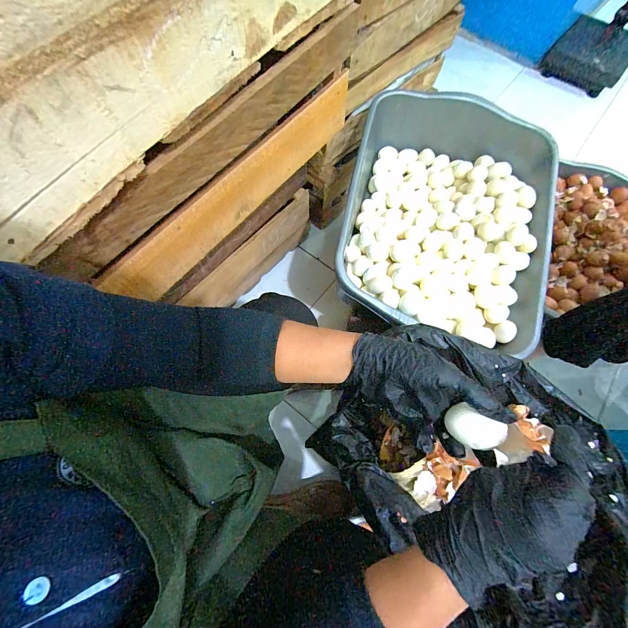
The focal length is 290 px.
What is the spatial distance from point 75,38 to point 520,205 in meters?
0.794

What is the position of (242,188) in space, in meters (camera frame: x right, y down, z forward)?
(-0.114, -0.201, 0.466)

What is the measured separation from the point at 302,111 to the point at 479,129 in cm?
51.7

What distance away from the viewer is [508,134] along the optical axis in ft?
2.302

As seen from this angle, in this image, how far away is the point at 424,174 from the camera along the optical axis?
0.758m

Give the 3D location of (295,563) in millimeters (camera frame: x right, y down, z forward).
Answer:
(-21, 285, 331)

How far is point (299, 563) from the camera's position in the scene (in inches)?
13.05

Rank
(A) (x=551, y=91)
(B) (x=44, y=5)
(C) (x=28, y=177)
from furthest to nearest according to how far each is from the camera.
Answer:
(A) (x=551, y=91), (C) (x=28, y=177), (B) (x=44, y=5)

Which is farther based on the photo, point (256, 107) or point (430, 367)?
point (256, 107)

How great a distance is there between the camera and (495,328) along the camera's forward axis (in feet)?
2.030

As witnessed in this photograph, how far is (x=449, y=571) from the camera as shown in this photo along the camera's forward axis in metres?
0.218

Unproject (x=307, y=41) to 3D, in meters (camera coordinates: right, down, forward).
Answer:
(-0.008, -0.356, 0.379)

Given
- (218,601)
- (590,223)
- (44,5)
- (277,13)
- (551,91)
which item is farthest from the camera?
(551,91)

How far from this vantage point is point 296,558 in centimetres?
33.6

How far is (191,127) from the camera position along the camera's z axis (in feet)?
1.052

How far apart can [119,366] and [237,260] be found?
0.496m

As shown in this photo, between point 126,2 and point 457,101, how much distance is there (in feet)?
2.390

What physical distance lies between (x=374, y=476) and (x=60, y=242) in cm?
46.5

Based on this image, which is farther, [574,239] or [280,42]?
[574,239]

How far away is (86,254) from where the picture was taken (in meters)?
0.316

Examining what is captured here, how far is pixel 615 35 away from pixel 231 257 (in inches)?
72.92

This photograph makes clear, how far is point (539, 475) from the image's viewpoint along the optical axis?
0.217 meters

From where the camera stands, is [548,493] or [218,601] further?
[218,601]
